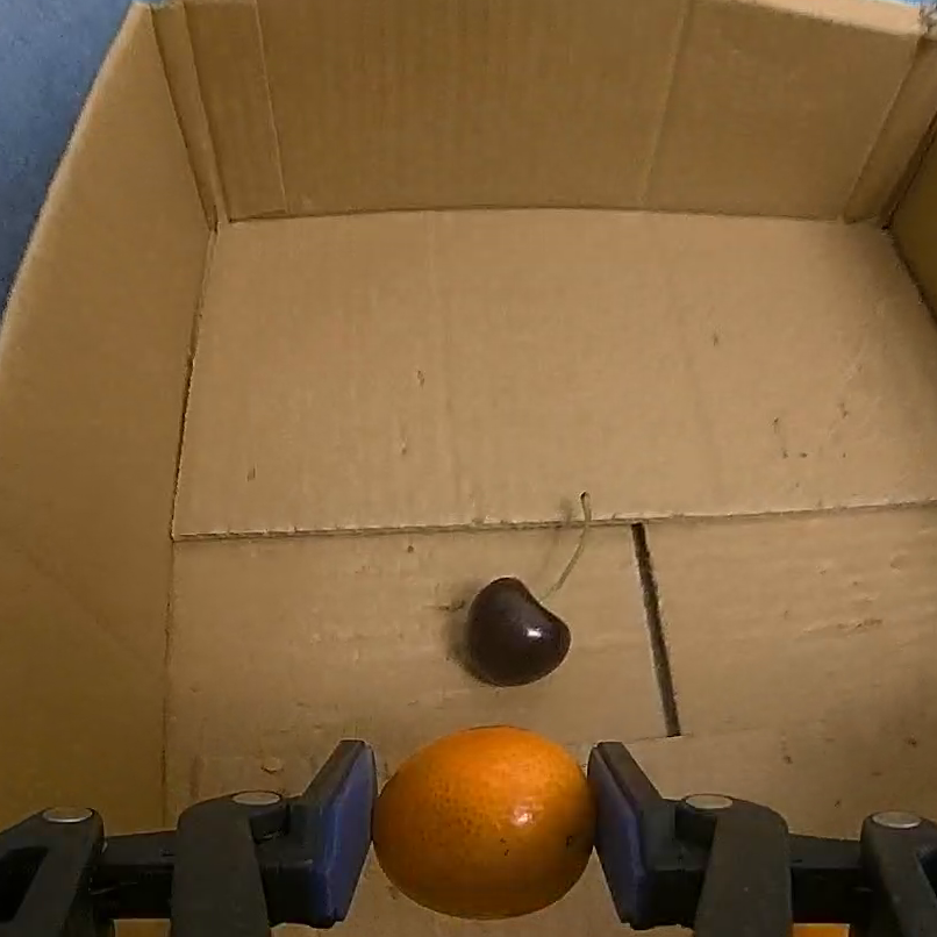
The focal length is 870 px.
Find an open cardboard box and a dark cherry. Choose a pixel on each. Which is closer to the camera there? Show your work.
Open cardboard box: at (80, 381), depth: about 17.3 cm
Dark cherry: at (519, 645), depth: about 20.9 cm
Depths: 17.3 < 20.9
Closer to the camera: open cardboard box
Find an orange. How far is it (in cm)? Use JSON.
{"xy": [484, 819], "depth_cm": 12.4}
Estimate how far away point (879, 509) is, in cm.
24.6
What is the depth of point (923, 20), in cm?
22.0
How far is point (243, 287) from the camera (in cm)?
27.1
